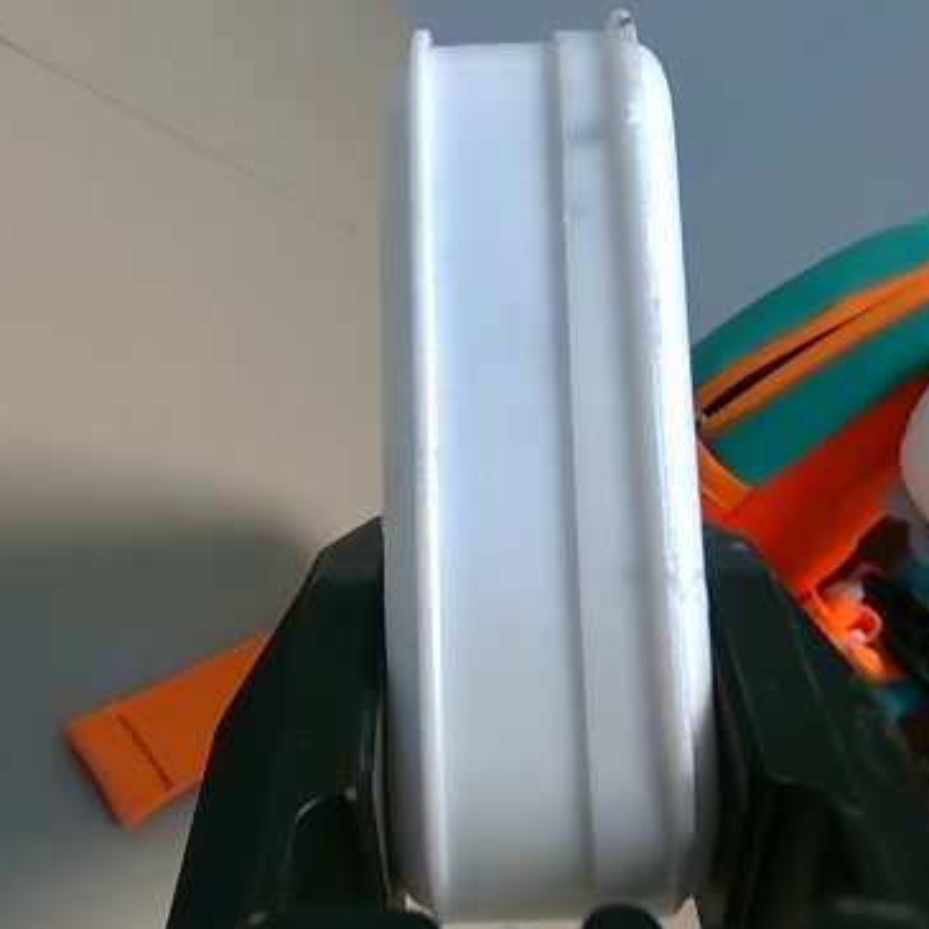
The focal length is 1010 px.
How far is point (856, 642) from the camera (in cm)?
41.3
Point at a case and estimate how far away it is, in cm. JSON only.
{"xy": [533, 405], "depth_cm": 9.1}
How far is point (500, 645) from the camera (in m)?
0.086
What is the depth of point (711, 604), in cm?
9.5
